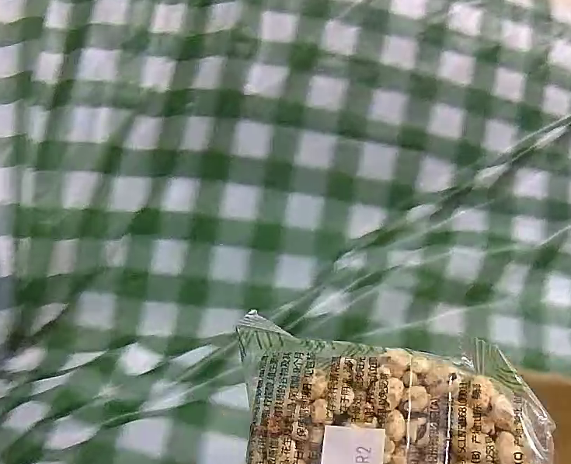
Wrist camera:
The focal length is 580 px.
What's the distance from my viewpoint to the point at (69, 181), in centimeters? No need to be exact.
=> 47 cm.
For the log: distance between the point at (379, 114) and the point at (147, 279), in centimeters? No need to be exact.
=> 27 cm.
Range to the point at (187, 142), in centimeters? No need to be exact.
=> 53 cm.
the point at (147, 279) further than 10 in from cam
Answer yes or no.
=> Yes.
